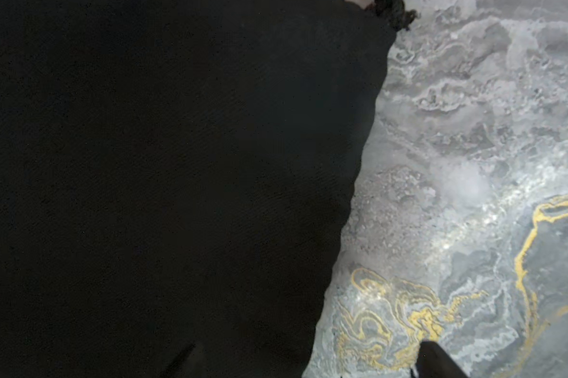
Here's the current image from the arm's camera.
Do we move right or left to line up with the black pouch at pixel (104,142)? left
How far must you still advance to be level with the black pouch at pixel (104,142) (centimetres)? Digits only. 5.3
